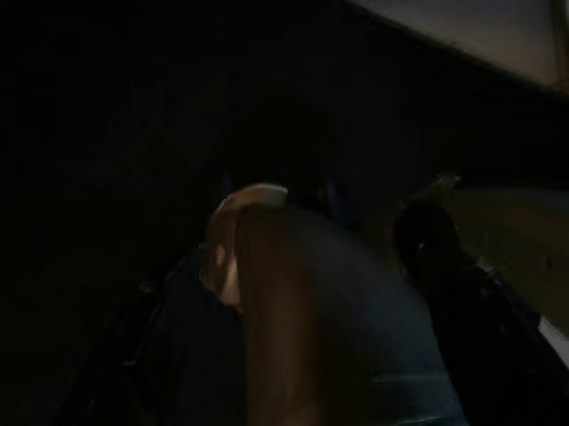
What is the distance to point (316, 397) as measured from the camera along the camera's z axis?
94mm

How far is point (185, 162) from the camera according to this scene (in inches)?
21.08

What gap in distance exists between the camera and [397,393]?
0.090m

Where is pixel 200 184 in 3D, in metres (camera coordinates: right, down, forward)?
(-0.133, -0.040, 0.543)

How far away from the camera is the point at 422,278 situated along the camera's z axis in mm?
99

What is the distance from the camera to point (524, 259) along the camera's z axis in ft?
0.659

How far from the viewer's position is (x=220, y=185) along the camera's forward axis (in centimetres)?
55.0

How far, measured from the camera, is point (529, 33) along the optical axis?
752mm

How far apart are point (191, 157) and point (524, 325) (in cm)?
51.4

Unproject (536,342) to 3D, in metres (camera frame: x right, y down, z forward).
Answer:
(0.048, 0.026, 0.070)

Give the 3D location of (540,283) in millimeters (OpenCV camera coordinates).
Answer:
(149, 43, 213)

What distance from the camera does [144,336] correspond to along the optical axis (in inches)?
2.93

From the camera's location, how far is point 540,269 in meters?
0.217
